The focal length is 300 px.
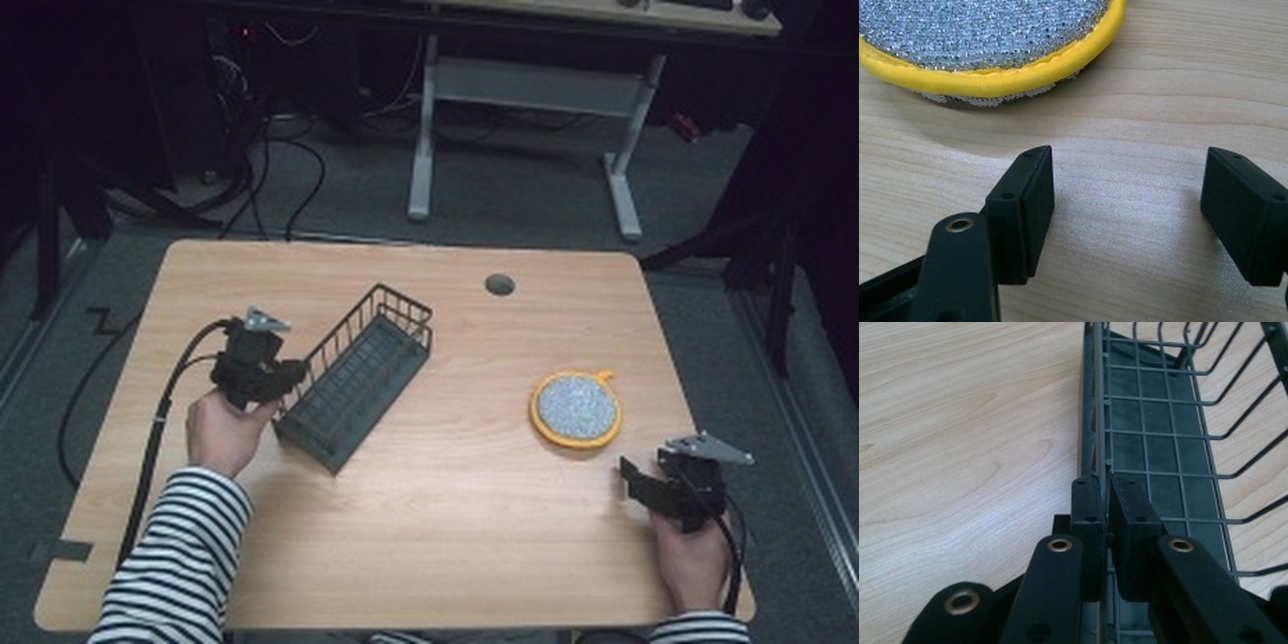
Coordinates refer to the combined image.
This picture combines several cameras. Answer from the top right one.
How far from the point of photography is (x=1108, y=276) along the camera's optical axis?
0.320ft

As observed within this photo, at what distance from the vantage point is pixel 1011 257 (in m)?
0.071

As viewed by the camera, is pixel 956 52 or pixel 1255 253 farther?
pixel 956 52

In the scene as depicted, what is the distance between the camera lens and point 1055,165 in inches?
4.67

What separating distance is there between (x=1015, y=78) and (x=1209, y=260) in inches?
3.65

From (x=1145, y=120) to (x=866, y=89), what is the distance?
0.126m

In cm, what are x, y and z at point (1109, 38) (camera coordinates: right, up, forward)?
(1.5, 5.0, 12.1)

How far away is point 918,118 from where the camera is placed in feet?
0.441

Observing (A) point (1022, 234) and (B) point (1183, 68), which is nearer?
(A) point (1022, 234)

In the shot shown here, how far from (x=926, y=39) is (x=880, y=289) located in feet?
0.289

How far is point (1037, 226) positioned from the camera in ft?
0.258

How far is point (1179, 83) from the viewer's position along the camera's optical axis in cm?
13.4

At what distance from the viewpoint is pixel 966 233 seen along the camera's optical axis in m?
0.063

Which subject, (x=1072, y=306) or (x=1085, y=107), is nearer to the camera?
(x=1072, y=306)

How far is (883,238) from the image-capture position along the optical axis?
0.111 m

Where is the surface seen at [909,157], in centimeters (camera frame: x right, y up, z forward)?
(-6.4, 0.1, 12.5)

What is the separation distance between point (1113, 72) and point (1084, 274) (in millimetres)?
89
